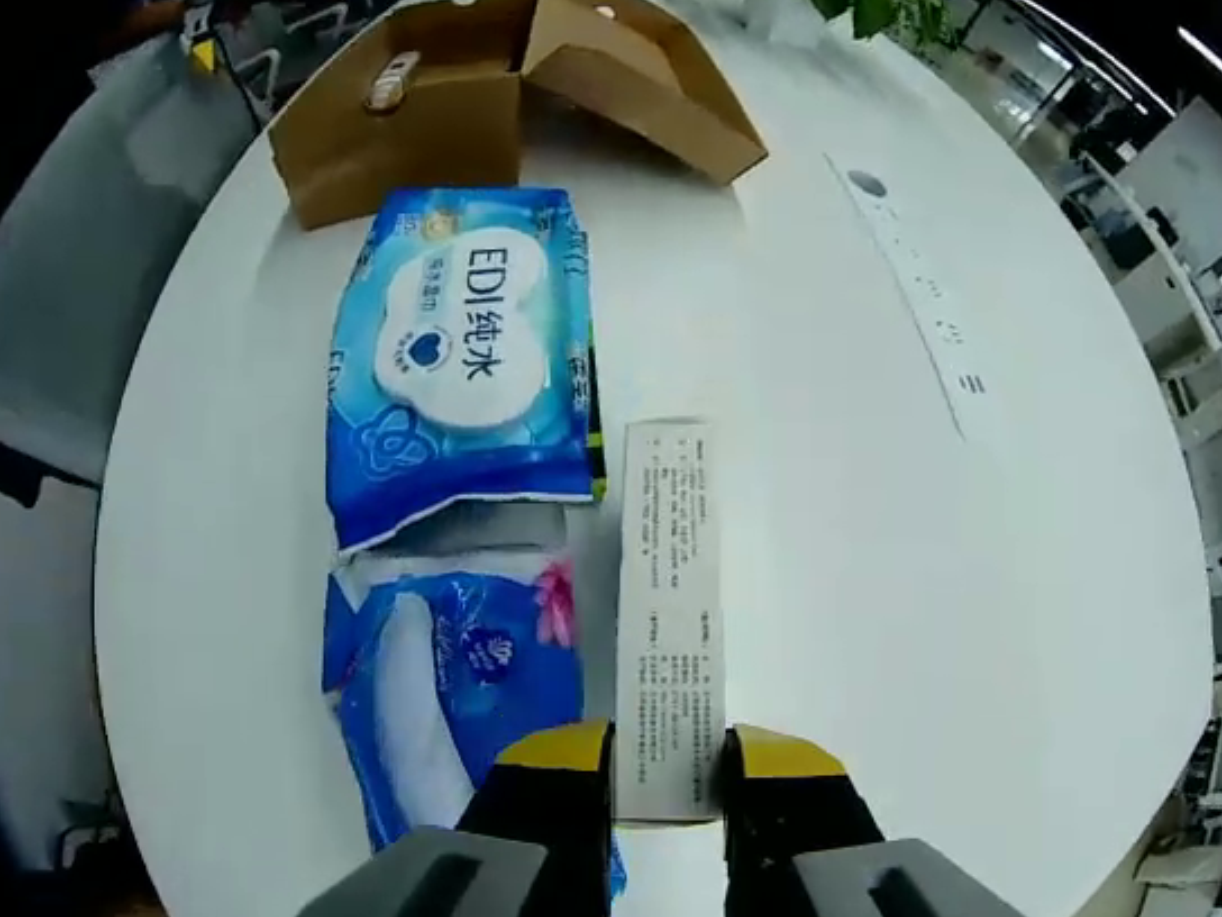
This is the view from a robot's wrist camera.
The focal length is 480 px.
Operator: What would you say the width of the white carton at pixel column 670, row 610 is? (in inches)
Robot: I'd put it at 1 in.
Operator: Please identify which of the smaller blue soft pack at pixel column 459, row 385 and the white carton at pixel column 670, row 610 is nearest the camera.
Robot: I'd say the white carton.
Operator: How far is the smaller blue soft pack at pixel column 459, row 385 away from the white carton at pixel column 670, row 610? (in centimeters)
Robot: 12 cm
